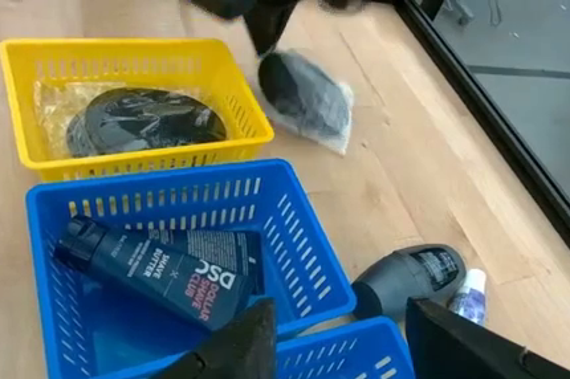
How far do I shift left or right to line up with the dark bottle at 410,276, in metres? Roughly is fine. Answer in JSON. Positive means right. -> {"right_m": 0.06}
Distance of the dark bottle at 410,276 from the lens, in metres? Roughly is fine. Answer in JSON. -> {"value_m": 0.28}
